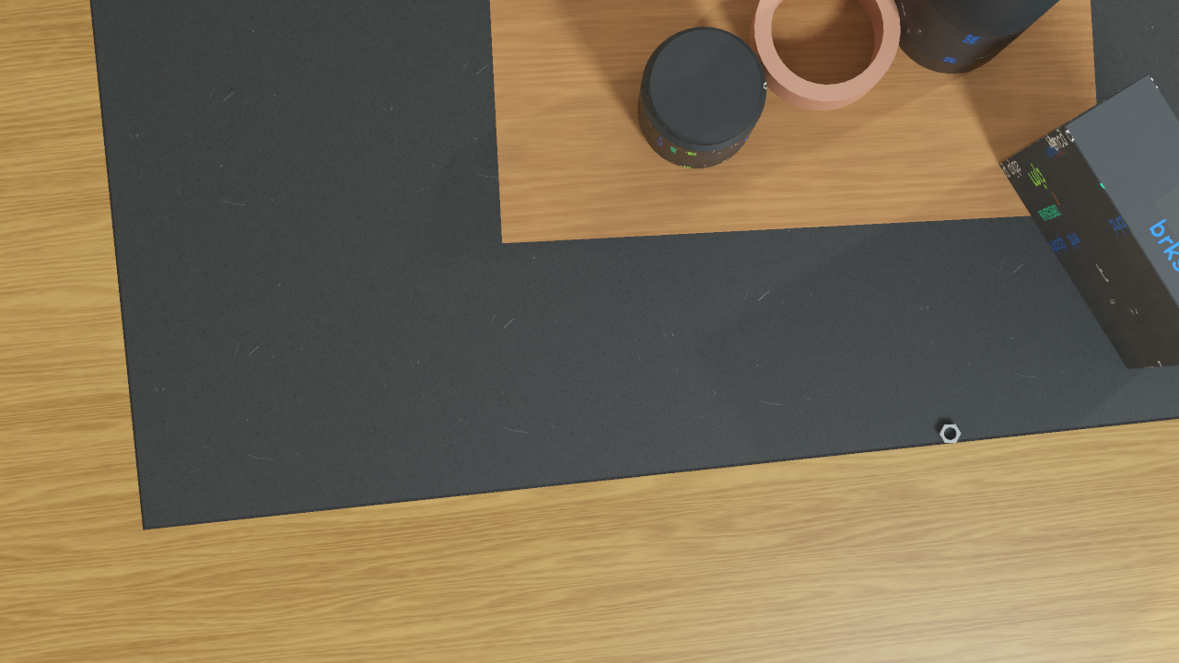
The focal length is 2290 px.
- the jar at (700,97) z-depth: 5 ft
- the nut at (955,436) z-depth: 5 ft
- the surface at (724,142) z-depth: 5 ft
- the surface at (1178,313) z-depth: 5 ft
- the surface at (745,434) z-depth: 5 ft
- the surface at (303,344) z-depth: 5 ft
